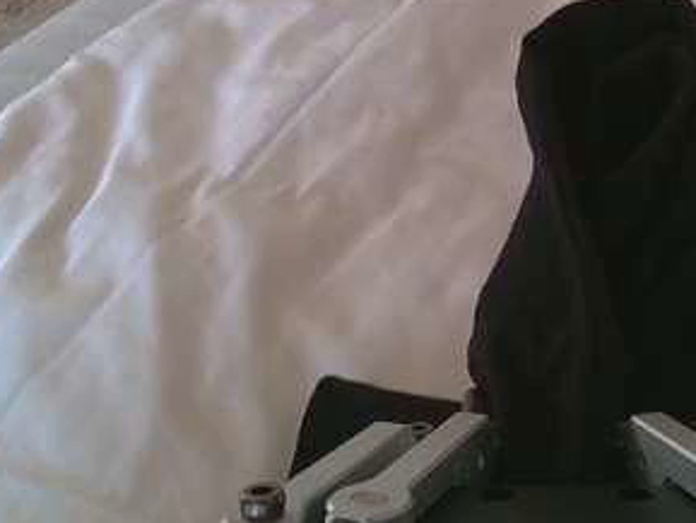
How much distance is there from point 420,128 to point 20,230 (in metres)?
0.253

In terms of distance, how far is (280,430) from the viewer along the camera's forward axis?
441 millimetres

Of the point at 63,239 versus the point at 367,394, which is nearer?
the point at 367,394

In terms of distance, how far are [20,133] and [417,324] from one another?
38.4 cm

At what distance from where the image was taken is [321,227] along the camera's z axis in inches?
21.50

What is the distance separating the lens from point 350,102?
24.99 inches

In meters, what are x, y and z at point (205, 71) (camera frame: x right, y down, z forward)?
(-0.106, -0.146, 0.733)

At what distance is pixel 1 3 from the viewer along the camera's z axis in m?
2.842

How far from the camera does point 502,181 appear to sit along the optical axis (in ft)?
1.789

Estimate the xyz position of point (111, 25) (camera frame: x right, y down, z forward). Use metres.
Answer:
(-0.307, -0.313, 1.282)

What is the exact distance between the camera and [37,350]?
51.8 cm

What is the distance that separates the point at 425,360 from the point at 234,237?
0.153 m

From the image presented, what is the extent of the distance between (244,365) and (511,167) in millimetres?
196

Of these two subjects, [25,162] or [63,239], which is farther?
[25,162]

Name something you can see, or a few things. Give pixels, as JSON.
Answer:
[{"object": "black fabric", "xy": [641, 181]}]

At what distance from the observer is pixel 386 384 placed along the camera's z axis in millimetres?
444

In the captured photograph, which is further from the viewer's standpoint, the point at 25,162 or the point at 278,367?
the point at 25,162

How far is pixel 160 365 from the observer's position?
485 millimetres
